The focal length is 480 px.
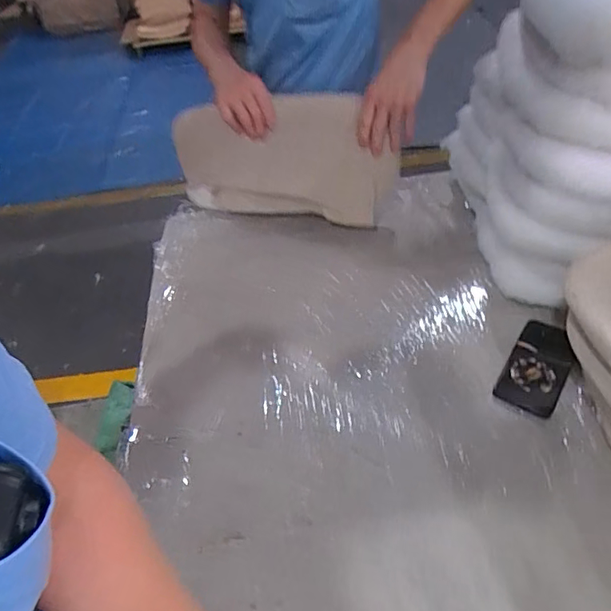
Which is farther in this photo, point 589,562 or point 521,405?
point 521,405

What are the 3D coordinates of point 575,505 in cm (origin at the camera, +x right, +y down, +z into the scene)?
(32.2, 23.9, 57.7)

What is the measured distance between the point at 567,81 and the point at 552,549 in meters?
0.548

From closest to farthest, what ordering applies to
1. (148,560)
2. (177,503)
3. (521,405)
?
(148,560) < (177,503) < (521,405)

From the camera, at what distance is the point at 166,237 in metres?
1.040

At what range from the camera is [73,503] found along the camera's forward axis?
1.159 ft

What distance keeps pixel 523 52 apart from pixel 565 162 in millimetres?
182

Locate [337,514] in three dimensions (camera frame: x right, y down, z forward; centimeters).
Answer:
(3.9, 25.4, 58.7)

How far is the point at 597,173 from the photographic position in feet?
2.037

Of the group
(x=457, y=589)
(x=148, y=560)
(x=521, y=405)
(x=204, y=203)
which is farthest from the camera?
(x=204, y=203)

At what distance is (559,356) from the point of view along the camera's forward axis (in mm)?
703

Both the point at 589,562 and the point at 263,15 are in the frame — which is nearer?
the point at 589,562

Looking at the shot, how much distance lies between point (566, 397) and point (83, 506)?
61.5 centimetres

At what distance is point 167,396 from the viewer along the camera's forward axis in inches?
28.81

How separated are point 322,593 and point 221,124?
75.8cm

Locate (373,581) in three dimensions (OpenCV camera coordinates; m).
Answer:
(0.074, 0.303, 0.531)

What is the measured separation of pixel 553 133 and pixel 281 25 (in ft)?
1.712

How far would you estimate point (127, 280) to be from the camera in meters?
2.131

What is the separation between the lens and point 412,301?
0.818 metres

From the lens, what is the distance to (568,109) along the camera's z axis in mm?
589

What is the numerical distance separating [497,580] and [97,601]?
0.409m

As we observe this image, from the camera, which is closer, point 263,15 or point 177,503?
point 177,503

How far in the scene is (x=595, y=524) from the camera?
55.8 cm
